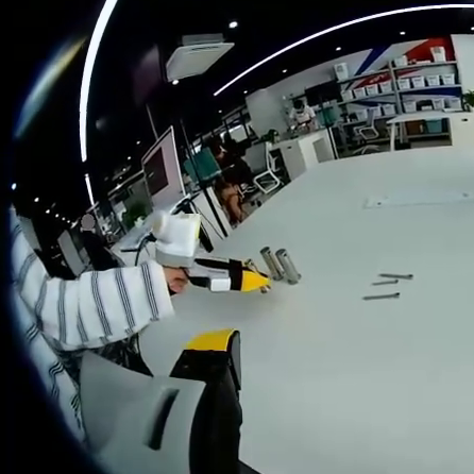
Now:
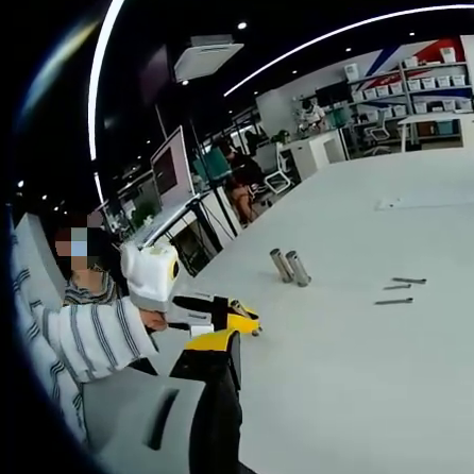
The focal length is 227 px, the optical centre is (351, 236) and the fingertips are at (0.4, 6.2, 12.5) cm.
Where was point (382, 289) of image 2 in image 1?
[369, 284]
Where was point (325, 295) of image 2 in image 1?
[315, 293]
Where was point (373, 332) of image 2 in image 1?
[362, 327]
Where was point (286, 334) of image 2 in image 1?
[278, 332]
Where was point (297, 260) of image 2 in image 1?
[286, 258]
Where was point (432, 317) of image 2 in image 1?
[421, 314]
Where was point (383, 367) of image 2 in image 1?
[372, 362]
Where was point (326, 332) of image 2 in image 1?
[316, 329]
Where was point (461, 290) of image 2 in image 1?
[448, 286]
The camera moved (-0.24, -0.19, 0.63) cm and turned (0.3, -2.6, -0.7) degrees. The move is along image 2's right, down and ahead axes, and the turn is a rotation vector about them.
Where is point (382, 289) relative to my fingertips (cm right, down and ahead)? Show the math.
Same point in image 1: (369, 284)
Lens distortion: small
With the camera's turn undone = (369, 284) rotated by (-0.3, 2.6, 0.7) degrees = (379, 286)
Shift in x = 379 - 382 = -3 px, too small to triangulate
Depth by eye ~ 33.0 cm
Right of the camera = (x - centre x) * depth / focal length = (382 - 351) * 33.0 / 227 = 4.5 cm
Down from the camera = (y - centre y) * depth / focal length = (289 - 236) * 33.0 / 227 = 7.7 cm
Offset = (right, down, depth) - fingertips = (4.5, 7.7, 33.0) - (0.4, 6.2, 12.5) = (4.1, 1.5, 20.5) cm
Between the fingers? no
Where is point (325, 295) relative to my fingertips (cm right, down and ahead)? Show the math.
Same point in image 1: (315, 293)
Lens distortion: small
With the camera's turn undone = (315, 293) rotated by (-0.3, 2.6, 0.7) degrees = (325, 294)
Shift in y = 294 - 295 = -1 px, too small to triangulate
Depth by eye ~ 34.8 cm
Right of the camera ~ -4.0 cm
Down from the camera ~ 9.4 cm
Offset = (right, down, depth) - fingertips = (-4.0, 9.4, 34.8) - (0.4, 6.2, 12.5) = (-4.4, 3.2, 22.3) cm
Between the fingers? no
